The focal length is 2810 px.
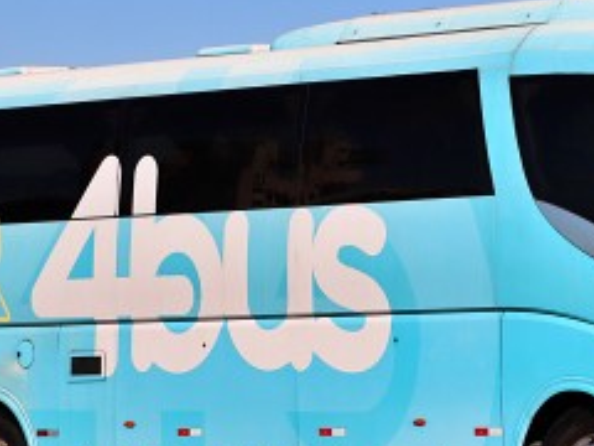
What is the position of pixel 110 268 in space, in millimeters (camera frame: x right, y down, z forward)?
(-1595, 390, 24170)

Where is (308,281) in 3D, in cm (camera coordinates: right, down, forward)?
(9, 47, 2270)

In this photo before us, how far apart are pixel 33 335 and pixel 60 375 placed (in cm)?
46

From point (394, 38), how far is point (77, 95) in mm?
3347

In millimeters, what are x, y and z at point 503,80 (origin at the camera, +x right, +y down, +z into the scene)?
(1578, -1087, 21443)

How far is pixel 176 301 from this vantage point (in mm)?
23790

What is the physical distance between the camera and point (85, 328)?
24.5 meters

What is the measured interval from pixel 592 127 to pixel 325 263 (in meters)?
2.85

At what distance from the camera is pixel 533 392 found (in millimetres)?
21109

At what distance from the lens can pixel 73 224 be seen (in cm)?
2446

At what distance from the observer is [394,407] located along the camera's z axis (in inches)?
871

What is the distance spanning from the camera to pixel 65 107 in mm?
24777

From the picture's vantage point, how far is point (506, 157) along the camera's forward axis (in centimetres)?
2127

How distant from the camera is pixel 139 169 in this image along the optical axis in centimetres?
2402

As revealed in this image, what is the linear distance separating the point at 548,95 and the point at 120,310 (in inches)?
192

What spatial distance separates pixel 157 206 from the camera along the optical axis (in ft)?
78.4

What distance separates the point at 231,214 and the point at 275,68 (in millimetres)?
1276

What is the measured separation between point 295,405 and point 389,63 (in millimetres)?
2887
